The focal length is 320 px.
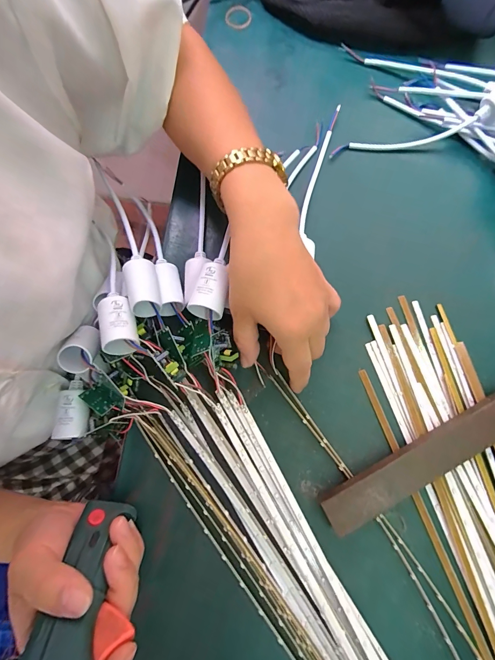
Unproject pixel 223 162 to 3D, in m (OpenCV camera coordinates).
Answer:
(-0.017, -0.124, 0.235)

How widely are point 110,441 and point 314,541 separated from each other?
0.897ft

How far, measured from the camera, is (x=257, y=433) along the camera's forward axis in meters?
0.280

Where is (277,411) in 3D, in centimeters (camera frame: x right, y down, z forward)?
(2.8, 7.6, 29.5)

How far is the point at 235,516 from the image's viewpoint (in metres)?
0.266

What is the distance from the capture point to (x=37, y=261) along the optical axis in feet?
0.701

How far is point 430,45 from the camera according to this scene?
1.202 ft

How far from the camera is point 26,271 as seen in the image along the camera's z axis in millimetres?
206

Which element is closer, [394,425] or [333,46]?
[394,425]

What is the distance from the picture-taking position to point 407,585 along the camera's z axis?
0.873 ft

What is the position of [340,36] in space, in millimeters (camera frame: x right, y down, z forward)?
(109, -343, 369)

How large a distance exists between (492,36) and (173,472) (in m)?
0.579

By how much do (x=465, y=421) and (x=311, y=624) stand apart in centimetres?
21.0

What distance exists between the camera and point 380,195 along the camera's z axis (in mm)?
366

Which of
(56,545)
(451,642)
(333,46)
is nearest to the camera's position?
(56,545)

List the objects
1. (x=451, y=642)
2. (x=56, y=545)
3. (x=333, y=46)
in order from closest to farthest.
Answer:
(x=56, y=545) → (x=451, y=642) → (x=333, y=46)

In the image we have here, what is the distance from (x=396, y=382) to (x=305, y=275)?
5.74 inches

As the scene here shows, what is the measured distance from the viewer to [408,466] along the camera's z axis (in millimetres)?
265

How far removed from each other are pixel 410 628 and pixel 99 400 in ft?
1.053

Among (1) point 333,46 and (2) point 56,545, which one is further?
(1) point 333,46

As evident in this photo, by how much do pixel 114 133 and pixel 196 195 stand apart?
9.1cm

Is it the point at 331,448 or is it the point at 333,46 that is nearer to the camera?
the point at 331,448

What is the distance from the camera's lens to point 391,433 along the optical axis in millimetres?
289
